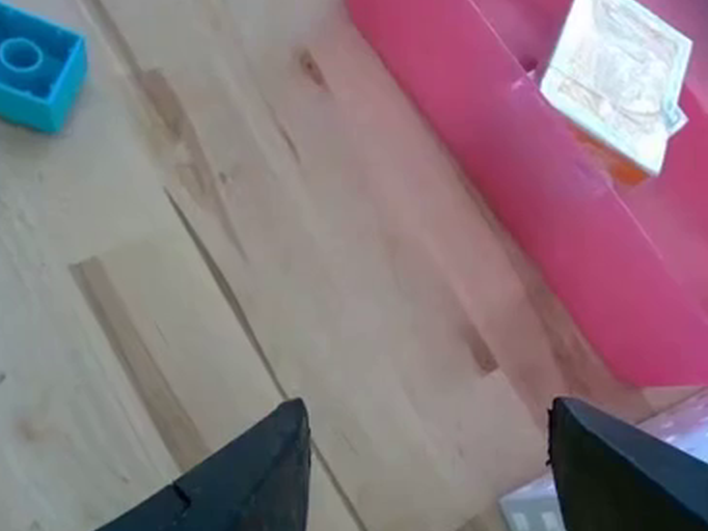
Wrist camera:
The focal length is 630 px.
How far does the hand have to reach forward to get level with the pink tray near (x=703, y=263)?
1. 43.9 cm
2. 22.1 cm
2

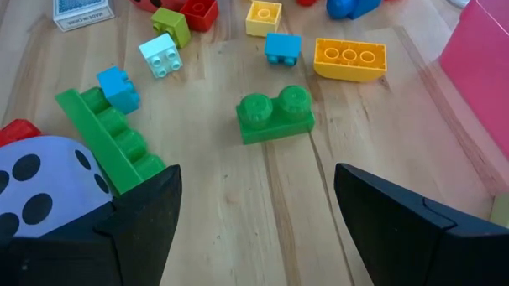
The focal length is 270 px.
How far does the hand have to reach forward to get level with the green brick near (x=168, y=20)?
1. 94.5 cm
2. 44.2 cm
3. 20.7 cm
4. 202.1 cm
3

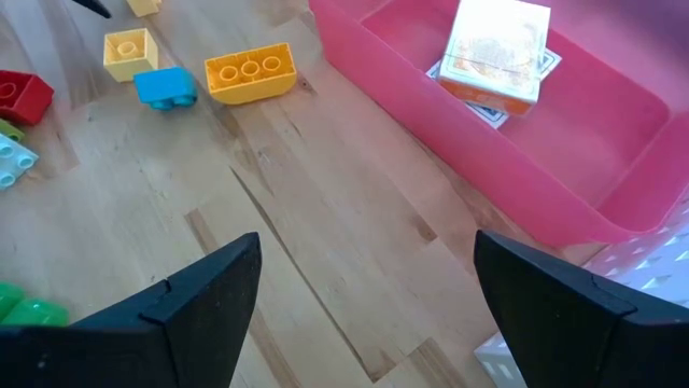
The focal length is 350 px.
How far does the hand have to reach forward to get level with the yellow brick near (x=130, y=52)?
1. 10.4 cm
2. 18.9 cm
2

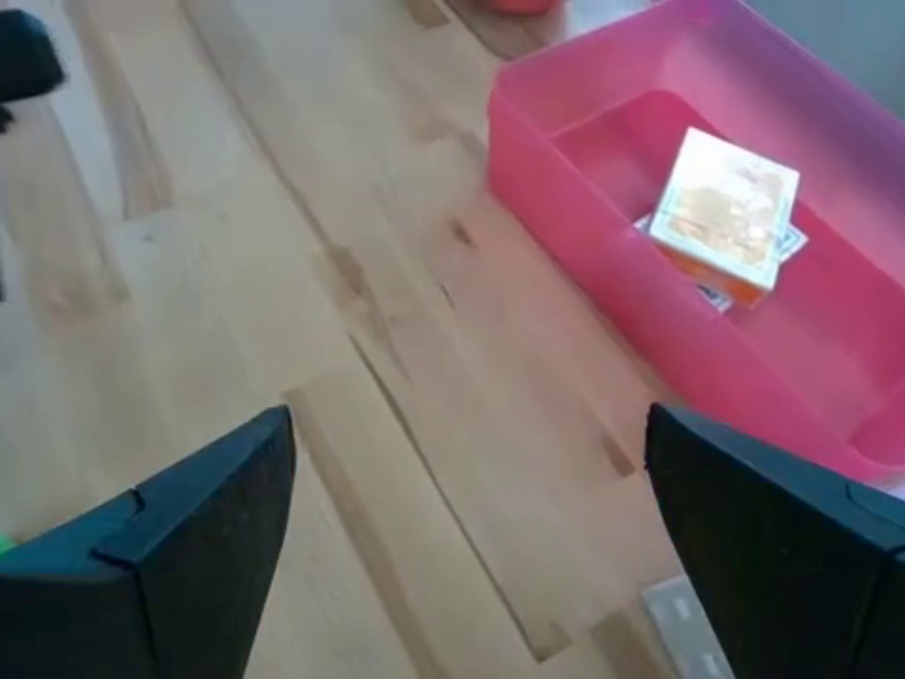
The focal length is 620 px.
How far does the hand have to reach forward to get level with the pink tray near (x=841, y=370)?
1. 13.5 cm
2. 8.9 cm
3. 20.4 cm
3

